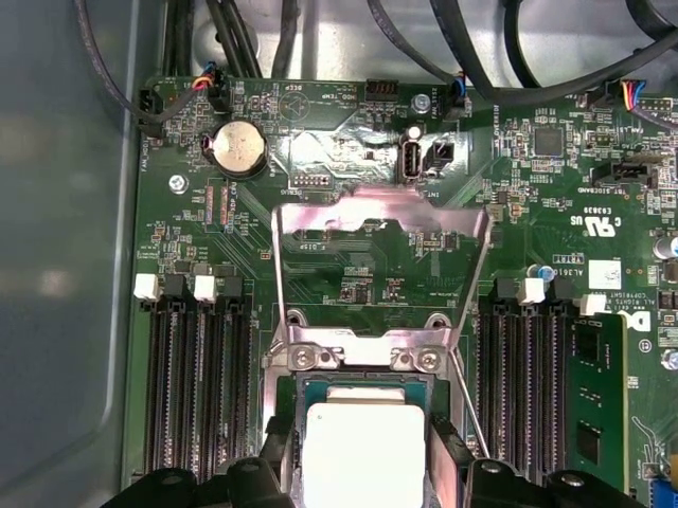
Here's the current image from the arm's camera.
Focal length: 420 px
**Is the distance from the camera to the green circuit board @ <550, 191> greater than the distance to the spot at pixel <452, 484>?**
yes

